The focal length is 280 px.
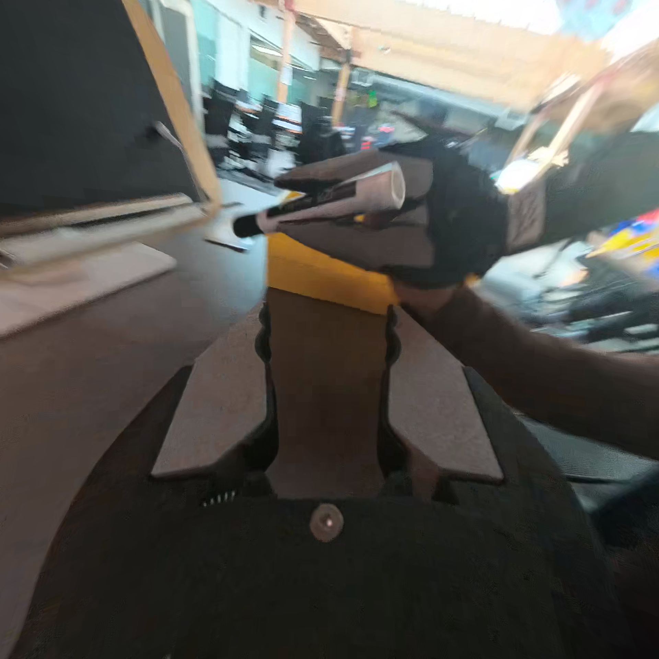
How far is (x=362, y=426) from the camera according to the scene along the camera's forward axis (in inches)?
9.94

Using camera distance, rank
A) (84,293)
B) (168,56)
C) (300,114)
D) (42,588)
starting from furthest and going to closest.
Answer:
(300,114) → (168,56) → (84,293) → (42,588)

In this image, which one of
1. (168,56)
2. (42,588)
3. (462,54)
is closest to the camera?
(42,588)

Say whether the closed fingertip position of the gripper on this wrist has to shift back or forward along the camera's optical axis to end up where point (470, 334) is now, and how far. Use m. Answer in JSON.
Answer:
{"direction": "forward", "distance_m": 0.140}

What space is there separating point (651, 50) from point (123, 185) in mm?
6759

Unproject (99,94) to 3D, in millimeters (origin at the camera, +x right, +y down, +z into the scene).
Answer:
(-207, -211, 249)

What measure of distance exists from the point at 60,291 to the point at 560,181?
429 mm

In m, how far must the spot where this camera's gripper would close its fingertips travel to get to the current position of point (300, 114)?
2.23

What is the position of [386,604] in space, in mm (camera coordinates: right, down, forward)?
(8, 41, 41)

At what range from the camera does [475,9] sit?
14.107ft

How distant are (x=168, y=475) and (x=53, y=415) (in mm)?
208

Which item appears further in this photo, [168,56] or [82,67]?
[168,56]

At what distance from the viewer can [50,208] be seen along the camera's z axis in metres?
0.21

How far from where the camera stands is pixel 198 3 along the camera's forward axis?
476.2cm

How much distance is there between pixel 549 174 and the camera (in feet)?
0.52

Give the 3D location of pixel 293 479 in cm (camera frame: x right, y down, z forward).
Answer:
(-2.6, 10.9, 20.1)

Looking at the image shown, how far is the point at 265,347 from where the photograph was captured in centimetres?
10.9

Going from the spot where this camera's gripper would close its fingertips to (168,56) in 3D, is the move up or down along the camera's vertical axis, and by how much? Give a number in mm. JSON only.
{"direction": "up", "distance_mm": 301}

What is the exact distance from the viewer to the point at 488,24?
4400mm

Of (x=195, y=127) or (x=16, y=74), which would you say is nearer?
(x=16, y=74)

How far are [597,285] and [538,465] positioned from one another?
3311mm

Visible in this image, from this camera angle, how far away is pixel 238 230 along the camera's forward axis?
189mm

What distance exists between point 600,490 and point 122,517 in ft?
2.24

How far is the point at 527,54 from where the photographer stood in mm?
4445

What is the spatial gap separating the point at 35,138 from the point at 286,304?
25.9 centimetres

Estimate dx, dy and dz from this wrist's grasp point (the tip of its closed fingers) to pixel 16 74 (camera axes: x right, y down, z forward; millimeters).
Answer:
(-226, -170, 47)

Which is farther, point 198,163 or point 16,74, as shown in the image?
point 198,163
